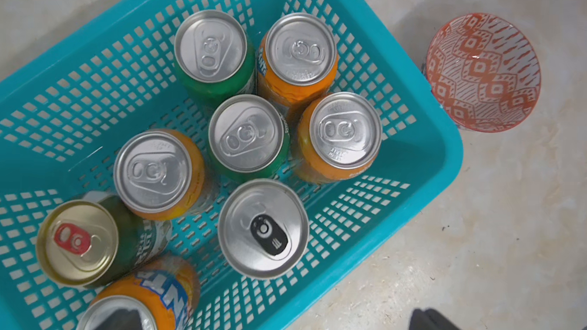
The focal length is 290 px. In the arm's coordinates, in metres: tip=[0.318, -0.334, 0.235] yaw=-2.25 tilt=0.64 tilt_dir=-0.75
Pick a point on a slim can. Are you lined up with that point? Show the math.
Slim can: at (159, 291)
Where the gripper would land if it went straight down: (259, 268)
Offset right in the image ≈ -0.068 m
Offset up in the image ≈ -0.022 m
Image right, in the arm's axes = (cos(yaw), sin(yaw)) = (cos(-2.25), sin(-2.25)) = (-0.628, -0.778)
Image up, in the arm's axes = (-sin(yaw), cos(yaw)) = (0.778, -0.628)
Move = offset right × image right + offset up × image up = -0.068 × (-0.628, -0.778) + (-0.022) × (0.778, -0.628) = (0.026, 0.067) m
Goal = tip + move = (0.318, -0.334) + (0.026, 0.067) = (0.344, -0.267) m
Distance to move = √(0.026² + 0.067²) = 0.072 m
Lined up (within 0.02 m)? 0.072 ≥ 0.02, so no
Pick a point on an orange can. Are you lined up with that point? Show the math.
Orange can: at (298, 52)
Where the gripper would land if it went straight down: (259, 268)
Offset right in the image ≈ 0.029 m
Offset up in the image ≈ 0.134 m
Image right, in the arm's axes = (cos(yaw), sin(yaw)) = (cos(-2.25), sin(-2.25)) = (-0.628, -0.778)
Image up, in the arm's axes = (-sin(yaw), cos(yaw)) = (0.778, -0.628)
Move = offset right × image right + offset up × image up = 0.029 × (-0.628, -0.778) + 0.134 × (0.778, -0.628) = (0.086, -0.107) m
Goal = tip + move = (0.318, -0.334) + (0.086, -0.107) = (0.404, -0.441) m
Distance to move = √(0.086² + (-0.107)²) = 0.137 m
Lined up (within 0.02 m)? 0.137 ≥ 0.02, so no
